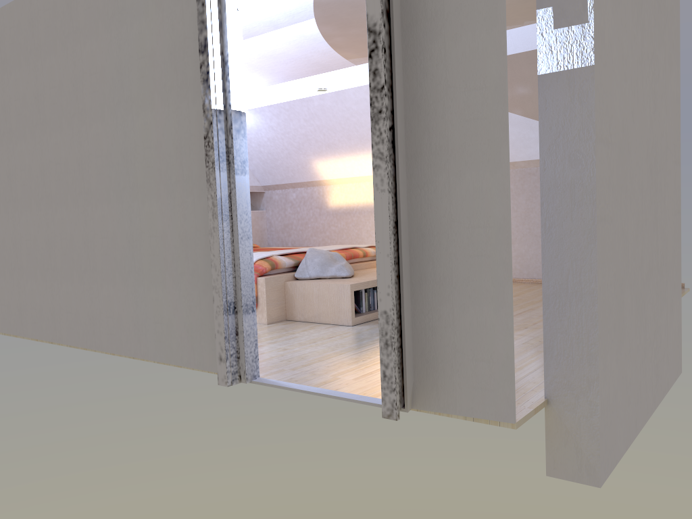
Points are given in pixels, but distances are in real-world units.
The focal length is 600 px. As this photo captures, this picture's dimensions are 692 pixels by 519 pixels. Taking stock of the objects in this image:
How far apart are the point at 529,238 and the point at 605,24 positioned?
13.9 ft

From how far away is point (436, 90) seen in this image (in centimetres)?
227

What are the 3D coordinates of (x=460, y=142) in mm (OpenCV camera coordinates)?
(426, -436, 2227)

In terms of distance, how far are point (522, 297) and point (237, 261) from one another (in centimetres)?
332

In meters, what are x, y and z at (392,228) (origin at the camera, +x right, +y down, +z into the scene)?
(0.17, -0.12, 2.25)

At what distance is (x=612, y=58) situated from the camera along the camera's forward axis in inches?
97.1

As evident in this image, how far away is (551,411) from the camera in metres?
2.46

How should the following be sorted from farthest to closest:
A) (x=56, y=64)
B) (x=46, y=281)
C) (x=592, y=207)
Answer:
(x=46, y=281)
(x=56, y=64)
(x=592, y=207)

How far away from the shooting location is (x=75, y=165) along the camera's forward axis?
3.87 m

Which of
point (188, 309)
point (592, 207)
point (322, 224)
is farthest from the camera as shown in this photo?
point (322, 224)

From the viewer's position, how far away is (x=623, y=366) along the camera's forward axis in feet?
8.70

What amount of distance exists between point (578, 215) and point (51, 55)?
347 cm

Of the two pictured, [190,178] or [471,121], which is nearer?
[471,121]

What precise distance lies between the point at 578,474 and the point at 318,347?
1.69 meters

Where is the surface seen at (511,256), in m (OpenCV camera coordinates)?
(0.59, -0.01, 2.15)

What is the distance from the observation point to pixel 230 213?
9.42 feet

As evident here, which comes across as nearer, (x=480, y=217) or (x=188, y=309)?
(x=480, y=217)

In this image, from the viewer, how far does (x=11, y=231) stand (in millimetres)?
4476

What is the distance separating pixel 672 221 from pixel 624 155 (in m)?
1.25

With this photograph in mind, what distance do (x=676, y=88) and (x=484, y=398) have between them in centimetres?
263

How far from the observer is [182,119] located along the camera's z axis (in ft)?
10.4

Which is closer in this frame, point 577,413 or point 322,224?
point 577,413

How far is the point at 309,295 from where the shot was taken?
4.55 m
